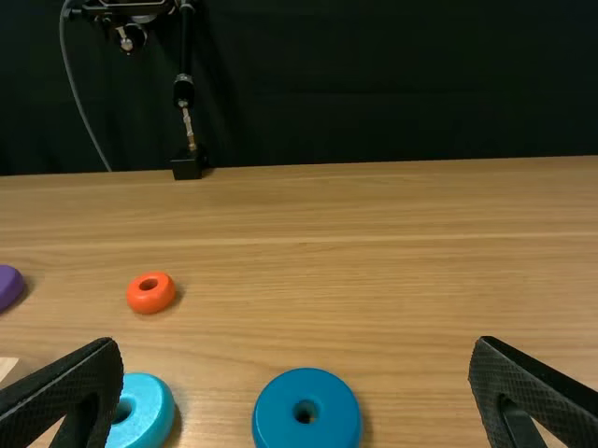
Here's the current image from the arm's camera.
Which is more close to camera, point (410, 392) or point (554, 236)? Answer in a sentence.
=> Out of point (410, 392) and point (554, 236), closest to the camera is point (410, 392).
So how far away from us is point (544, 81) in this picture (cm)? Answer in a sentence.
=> The depth at point (544, 81) is 60 cm.
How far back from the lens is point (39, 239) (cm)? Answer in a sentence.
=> Relative to the camera, point (39, 239) sits at a depth of 46 cm.
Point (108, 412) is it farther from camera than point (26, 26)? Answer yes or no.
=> No.
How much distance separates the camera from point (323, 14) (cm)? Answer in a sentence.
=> Seen from the camera, point (323, 14) lies at a depth of 59 cm.
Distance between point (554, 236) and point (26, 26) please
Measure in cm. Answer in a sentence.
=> The distance of point (554, 236) from point (26, 26) is about 87 cm.
